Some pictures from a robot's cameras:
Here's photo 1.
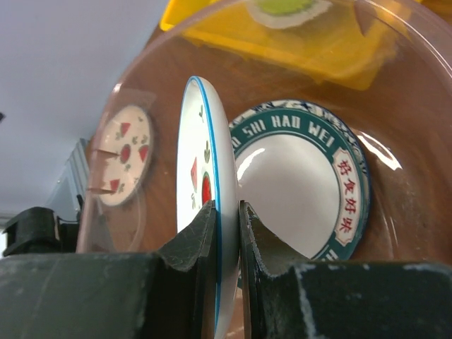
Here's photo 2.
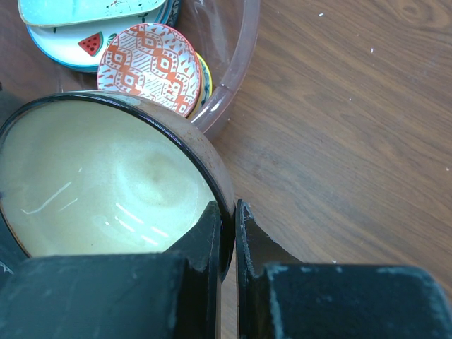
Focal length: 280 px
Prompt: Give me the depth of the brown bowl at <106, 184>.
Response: 6.7 inches

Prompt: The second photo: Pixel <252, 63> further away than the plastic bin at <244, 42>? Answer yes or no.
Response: yes

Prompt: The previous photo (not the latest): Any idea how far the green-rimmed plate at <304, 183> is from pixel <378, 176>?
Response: 2.7 inches

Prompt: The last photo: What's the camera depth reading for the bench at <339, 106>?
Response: 14.5 inches

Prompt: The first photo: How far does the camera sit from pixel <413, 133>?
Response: 9.8 inches

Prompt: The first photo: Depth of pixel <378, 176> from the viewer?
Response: 10.2 inches

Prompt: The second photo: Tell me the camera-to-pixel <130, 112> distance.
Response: 4.3 inches

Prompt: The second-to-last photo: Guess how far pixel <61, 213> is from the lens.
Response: 28.1 inches

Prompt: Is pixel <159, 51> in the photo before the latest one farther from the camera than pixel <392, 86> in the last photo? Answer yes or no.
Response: no

